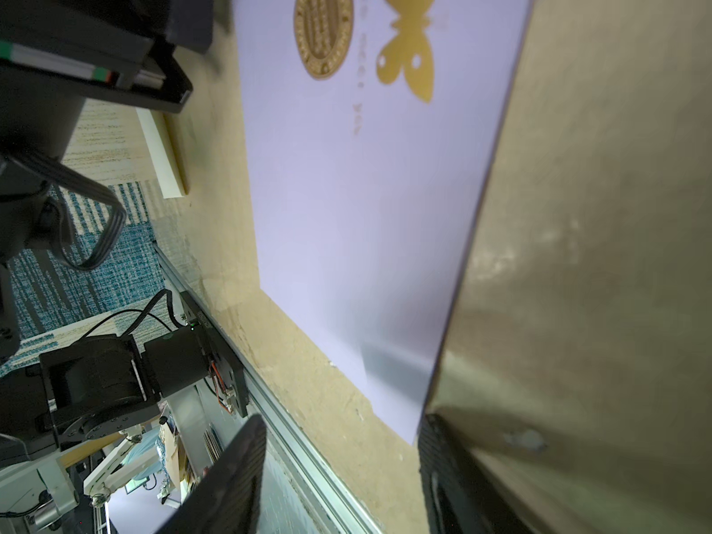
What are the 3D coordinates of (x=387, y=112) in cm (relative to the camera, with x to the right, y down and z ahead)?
(0.8, -3.5, 7.3)

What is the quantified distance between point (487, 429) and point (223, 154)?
16.4 centimetres

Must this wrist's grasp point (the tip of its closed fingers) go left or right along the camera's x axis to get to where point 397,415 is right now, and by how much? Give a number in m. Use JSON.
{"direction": "right", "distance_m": 0.018}

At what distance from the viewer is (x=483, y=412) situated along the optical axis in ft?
0.261

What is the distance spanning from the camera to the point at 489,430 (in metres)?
0.080

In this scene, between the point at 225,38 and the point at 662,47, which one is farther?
the point at 225,38

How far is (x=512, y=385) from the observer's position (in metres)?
0.071

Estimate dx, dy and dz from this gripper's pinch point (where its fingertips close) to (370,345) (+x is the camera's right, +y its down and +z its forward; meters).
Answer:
(0.008, -0.024, 0.013)

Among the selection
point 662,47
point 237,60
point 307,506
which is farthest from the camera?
point 307,506

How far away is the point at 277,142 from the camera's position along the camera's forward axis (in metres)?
0.114

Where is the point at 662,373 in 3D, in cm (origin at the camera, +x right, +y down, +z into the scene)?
(4.9, 1.6, 5.0)

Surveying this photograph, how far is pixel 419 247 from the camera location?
79 mm

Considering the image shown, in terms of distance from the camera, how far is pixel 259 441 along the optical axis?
88 mm

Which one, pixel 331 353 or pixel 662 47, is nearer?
pixel 662 47

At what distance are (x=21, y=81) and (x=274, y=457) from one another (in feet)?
0.953

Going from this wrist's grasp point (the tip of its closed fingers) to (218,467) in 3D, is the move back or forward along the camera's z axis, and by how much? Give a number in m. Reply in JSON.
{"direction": "back", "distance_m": 0.025}

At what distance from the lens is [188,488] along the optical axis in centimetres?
70.7

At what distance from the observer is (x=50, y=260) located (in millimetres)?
478

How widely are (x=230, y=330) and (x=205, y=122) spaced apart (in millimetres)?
175

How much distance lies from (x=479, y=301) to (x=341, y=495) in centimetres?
16.6

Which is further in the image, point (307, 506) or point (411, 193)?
point (307, 506)

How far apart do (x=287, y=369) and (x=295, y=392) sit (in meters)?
0.015

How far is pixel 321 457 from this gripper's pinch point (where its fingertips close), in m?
0.111

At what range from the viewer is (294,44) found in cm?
9.0

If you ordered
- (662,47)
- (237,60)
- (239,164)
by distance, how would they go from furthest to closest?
(239,164) → (237,60) → (662,47)

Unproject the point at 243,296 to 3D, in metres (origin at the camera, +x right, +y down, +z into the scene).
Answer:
(-0.080, 0.019, 0.210)

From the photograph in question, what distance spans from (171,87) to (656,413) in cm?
17.7
